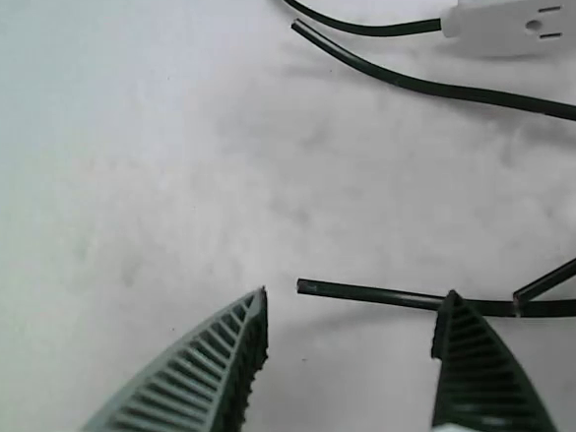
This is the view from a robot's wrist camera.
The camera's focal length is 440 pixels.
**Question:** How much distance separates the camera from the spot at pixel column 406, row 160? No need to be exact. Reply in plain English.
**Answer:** In this image, the depth of the spot at pixel column 406, row 160 is roughly 17 centimeters.

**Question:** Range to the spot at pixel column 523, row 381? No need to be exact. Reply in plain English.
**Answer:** Seen from the camera, the spot at pixel column 523, row 381 lies at a depth of 9 centimeters.

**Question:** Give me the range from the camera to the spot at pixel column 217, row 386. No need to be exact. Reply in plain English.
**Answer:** Seen from the camera, the spot at pixel column 217, row 386 lies at a depth of 9 centimeters.

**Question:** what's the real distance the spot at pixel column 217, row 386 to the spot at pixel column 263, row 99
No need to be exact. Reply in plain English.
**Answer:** The vector from the spot at pixel column 217, row 386 to the spot at pixel column 263, row 99 has a length of 14 centimeters.

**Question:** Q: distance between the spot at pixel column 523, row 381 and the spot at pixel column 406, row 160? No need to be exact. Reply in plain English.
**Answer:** The distance separating the spot at pixel column 523, row 381 and the spot at pixel column 406, row 160 is roughly 10 centimeters.

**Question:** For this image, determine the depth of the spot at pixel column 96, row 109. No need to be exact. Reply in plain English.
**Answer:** The spot at pixel column 96, row 109 is at a depth of 24 centimeters.

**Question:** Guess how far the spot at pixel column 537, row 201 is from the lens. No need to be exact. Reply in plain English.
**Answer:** The range from the camera to the spot at pixel column 537, row 201 is 15 centimeters.

